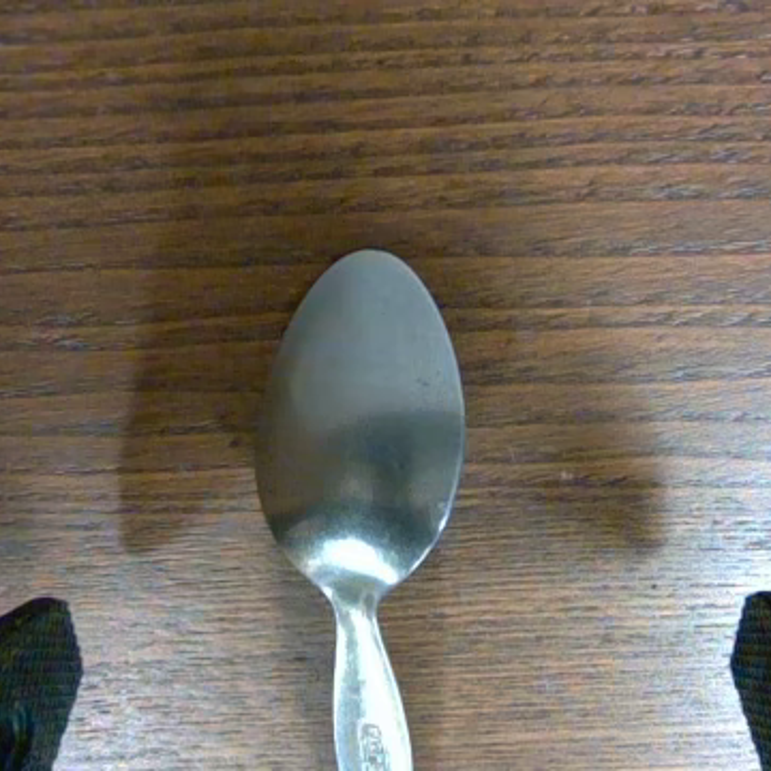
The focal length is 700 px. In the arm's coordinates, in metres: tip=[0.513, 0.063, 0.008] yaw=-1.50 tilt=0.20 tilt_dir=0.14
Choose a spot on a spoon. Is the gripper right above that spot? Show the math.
Spoon: pixel (363, 414)
Going straight down, the gripper lands at: (407, 574)
Error right in the image ≈ -0.006 m
Error up in the image ≈ 0.029 m
Image right, in the arm's axes = (cos(yaw), sin(yaw)) = (cos(-1.50), sin(-1.50)) = (0.071, -0.997)
Image up, in the arm's axes = (-sin(yaw), cos(yaw)) = (0.997, 0.071)
Move = error right * image right + error up * image up = -0.006 * (0.071, -0.997) + 0.029 * (0.997, 0.071) = (0.028, 0.008) m
Goal = tip + move = (0.513, 0.063) + (0.028, 0.008) = (0.541, 0.071) m
Length of the move = sqrt(0.028^2 + 0.008^2) = 0.029 m
Lined up (within 0.02 m)? 0.029 >= 0.02, so no
